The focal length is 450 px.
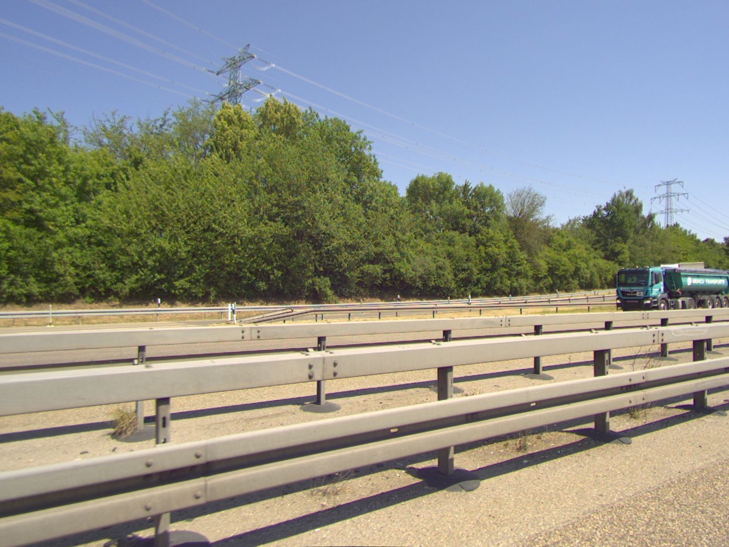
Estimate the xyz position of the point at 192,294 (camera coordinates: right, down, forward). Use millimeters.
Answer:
(-12627, 1462, 32794)

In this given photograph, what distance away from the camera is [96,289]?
29.4 metres

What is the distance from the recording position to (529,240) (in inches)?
2451

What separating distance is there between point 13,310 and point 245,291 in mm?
15566

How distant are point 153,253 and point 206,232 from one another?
13.1 ft

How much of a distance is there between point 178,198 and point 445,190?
34.6 m

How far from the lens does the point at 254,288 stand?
35.9 meters

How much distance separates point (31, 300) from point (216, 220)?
41.0 feet

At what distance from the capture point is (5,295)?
26.0m

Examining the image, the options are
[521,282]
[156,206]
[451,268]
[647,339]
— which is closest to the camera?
[647,339]

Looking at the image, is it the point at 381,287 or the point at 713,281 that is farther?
the point at 381,287

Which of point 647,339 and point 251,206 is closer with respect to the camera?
point 647,339

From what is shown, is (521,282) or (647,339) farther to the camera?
(521,282)

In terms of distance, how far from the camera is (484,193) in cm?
5748

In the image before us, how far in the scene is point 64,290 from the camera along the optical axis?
91.2 ft

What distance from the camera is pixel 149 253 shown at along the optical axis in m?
29.7

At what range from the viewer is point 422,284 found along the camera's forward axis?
47127 millimetres

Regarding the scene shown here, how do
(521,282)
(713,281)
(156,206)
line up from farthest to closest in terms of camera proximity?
1. (521,282)
2. (713,281)
3. (156,206)

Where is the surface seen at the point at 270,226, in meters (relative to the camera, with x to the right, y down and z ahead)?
(-7.18, -3.44, 34.39)

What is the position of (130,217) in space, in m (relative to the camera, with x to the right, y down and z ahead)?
(-15.19, -3.52, 28.95)

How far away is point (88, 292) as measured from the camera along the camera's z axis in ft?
95.0

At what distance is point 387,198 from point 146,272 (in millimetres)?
25065

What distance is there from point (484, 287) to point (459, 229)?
7.77 m
